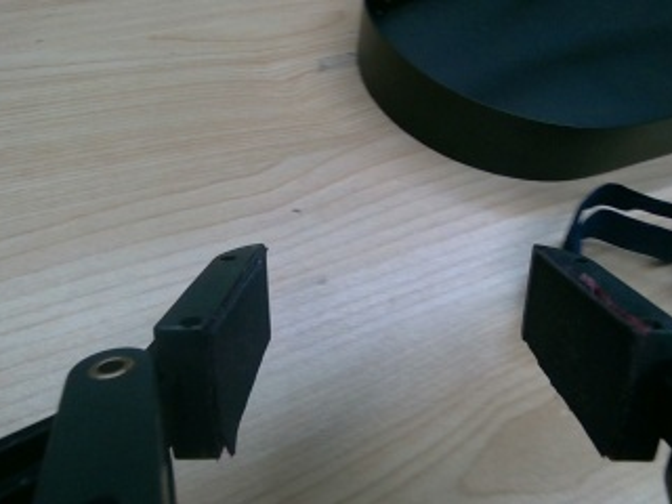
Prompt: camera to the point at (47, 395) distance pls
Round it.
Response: The depth is 13 cm.

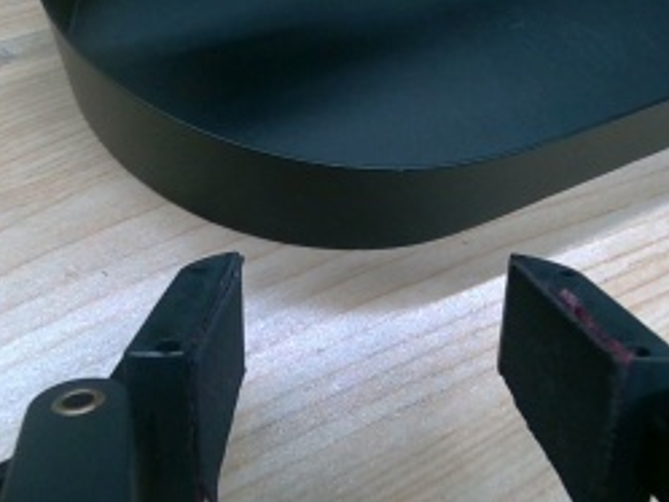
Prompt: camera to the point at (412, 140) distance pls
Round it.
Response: The depth is 16 cm.

